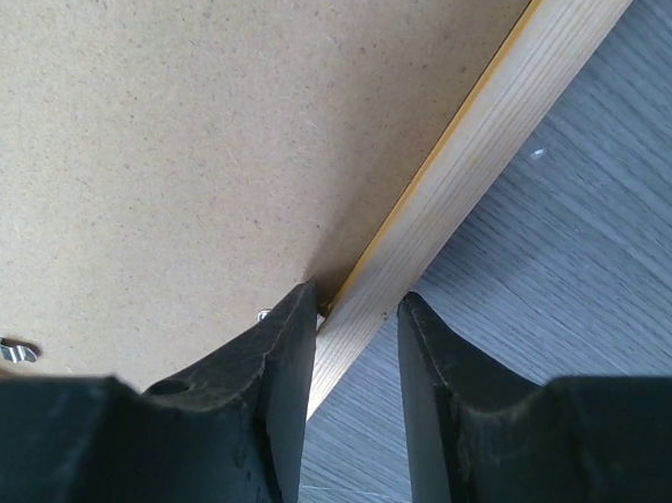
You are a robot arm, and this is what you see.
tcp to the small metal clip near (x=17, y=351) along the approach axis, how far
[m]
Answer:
about 0.006m
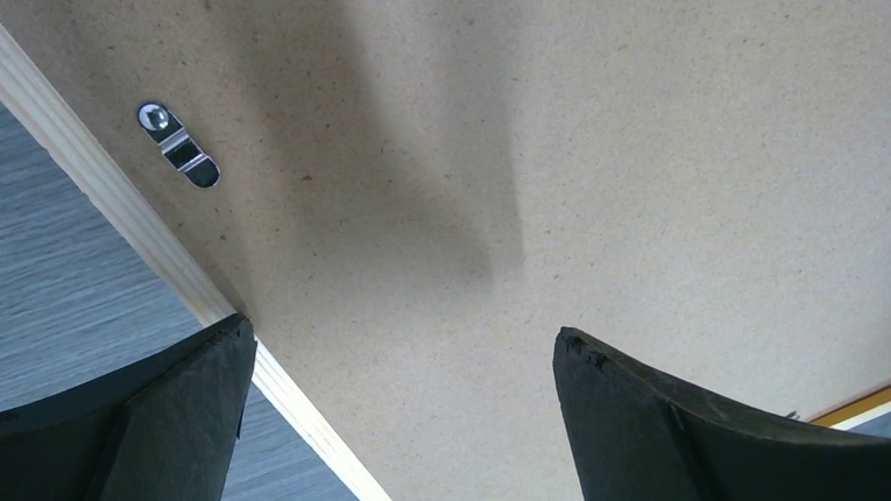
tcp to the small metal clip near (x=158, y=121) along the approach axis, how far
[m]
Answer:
about 0.020m
